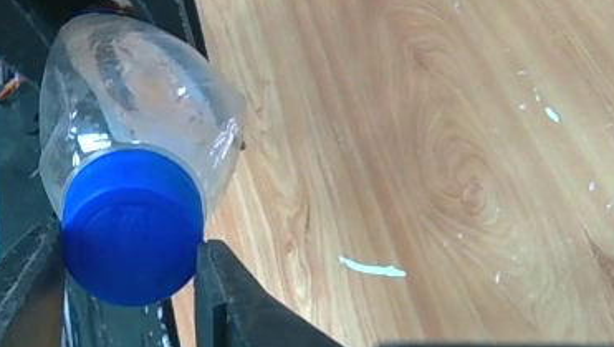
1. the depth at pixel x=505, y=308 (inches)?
Approx. 13 in
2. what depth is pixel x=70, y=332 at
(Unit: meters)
Approx. 0.41 m
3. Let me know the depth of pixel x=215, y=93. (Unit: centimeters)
Approx. 19 cm
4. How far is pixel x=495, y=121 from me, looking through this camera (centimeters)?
Approx. 36 cm
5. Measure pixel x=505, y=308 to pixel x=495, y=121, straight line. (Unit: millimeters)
Approx. 88 mm
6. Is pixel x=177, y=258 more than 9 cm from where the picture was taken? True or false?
True
